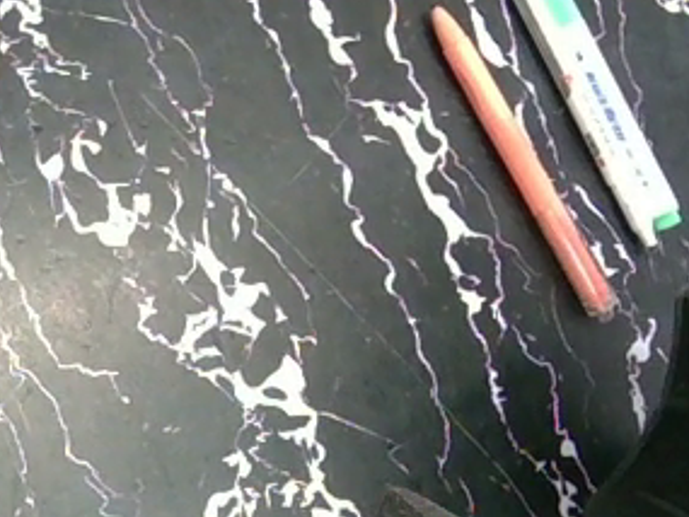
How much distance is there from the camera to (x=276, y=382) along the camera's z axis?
378mm

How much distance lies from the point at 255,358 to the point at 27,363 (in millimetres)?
83

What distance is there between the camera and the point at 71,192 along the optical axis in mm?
356

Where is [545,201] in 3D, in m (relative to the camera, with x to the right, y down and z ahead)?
(0.075, -0.021, 0.445)

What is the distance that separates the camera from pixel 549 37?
46.9 centimetres

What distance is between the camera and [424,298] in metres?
0.417

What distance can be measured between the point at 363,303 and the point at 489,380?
0.197 feet

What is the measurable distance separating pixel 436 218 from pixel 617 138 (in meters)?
0.090

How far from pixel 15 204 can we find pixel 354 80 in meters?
0.146

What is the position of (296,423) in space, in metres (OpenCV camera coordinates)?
(-0.018, 0.059, 0.378)

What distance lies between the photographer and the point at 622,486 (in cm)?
40.0

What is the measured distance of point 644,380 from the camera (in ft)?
1.514

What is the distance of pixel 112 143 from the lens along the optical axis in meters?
0.368

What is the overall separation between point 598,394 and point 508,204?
0.084 metres

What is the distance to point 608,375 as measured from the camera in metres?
0.453

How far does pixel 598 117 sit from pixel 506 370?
0.115 metres

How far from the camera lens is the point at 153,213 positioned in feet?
1.213

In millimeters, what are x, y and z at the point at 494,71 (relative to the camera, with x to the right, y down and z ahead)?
(57, -74, 460)
